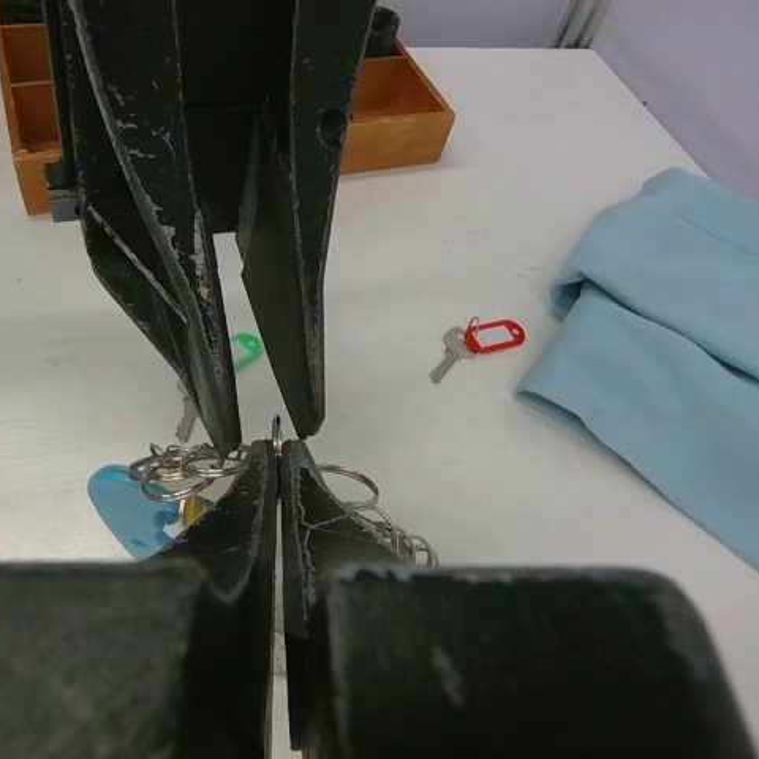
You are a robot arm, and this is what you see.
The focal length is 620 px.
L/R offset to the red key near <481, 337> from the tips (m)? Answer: 0.136 m to the right
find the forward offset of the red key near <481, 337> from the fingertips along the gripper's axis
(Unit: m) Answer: 0.212 m
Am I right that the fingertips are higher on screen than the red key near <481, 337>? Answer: no
